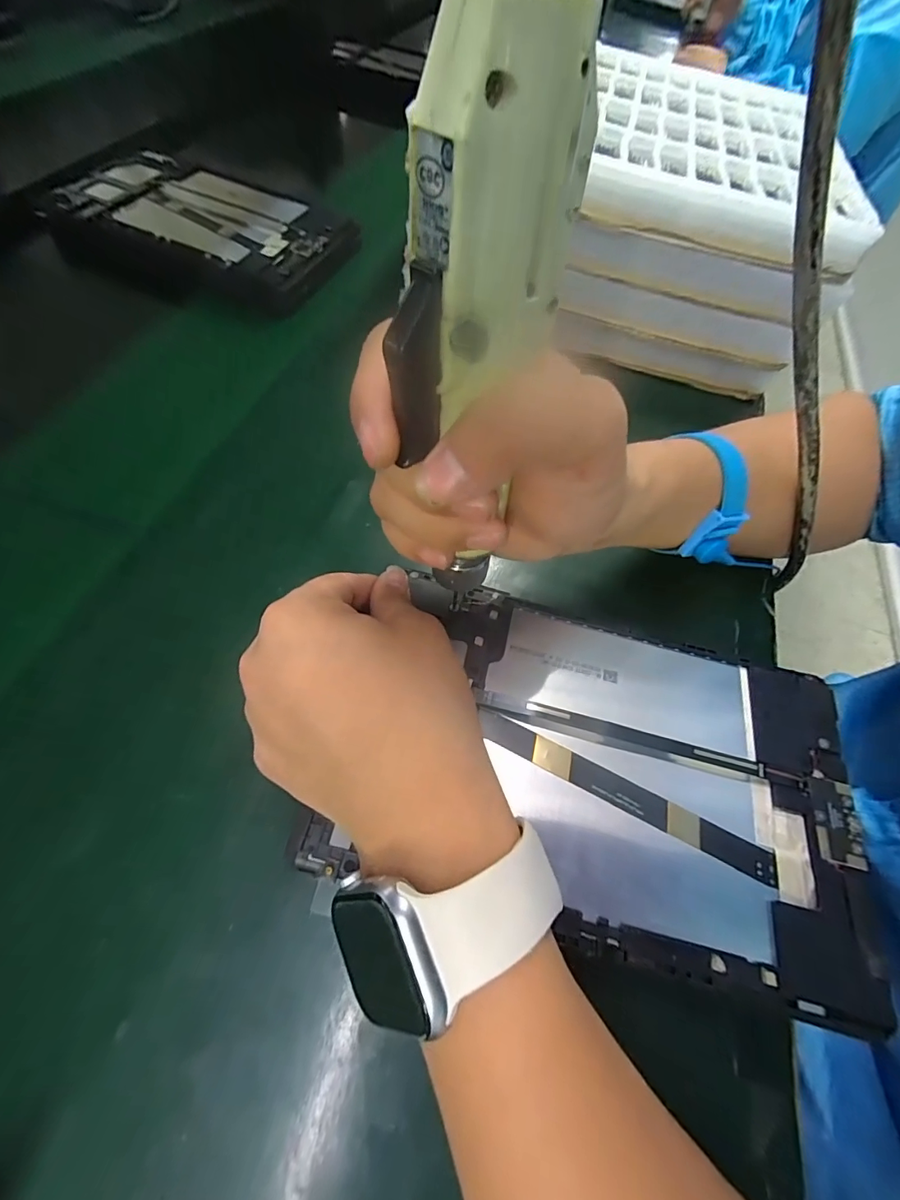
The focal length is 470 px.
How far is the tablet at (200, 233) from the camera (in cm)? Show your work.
Opposite edges: (56, 187), (328, 279)
Real size ≈ 26.6 cm
Size in pixels = √((328 - 56)² + (279 - 187)²) = 287 px
Distance = focal length · real size / size in pixels = 470 · 26.6 / 287 = 43.6 cm
